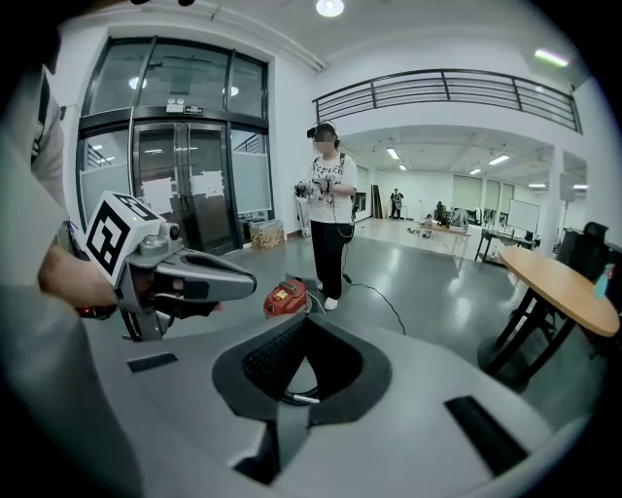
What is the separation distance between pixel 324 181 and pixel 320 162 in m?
0.37

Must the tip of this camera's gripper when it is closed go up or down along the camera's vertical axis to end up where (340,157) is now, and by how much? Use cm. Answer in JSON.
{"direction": "up", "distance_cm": 79.6}

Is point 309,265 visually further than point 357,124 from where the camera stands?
No

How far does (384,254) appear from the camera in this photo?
2.49 metres

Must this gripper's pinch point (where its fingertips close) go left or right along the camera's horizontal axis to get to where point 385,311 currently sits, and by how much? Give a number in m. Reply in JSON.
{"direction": "right", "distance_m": 0.750}

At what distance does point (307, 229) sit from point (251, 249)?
1.49 meters

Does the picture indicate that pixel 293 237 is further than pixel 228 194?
Yes

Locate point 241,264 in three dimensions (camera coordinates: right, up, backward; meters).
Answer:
(-1.102, -0.349, -2.351)

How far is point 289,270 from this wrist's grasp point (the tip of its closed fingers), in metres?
2.04

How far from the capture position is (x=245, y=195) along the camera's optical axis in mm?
2907

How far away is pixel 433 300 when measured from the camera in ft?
4.10

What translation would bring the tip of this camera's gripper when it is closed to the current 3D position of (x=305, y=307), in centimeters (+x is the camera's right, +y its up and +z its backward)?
(-0.1, -35.2, -77.3)

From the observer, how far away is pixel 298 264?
7.535ft

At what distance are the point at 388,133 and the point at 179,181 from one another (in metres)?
4.22

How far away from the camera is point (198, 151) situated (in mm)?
1968

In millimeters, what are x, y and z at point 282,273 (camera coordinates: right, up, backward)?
(-346, -428, -2031)

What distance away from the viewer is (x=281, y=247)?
9.969 ft

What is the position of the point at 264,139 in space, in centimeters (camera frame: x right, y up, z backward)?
(-96.9, 239.6, -292.3)

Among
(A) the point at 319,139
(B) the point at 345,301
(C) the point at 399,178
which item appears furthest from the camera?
(C) the point at 399,178

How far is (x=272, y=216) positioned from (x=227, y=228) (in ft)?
3.70

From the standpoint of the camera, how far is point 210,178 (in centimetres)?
226.0

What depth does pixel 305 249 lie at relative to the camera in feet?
9.49

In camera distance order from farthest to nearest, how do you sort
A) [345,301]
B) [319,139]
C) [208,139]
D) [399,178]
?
[399,178]
[208,139]
[345,301]
[319,139]

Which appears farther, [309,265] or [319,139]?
[309,265]

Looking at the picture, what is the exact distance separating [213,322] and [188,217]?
6.313 ft

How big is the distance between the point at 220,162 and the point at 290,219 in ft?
6.38

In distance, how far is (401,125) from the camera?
82.39 inches
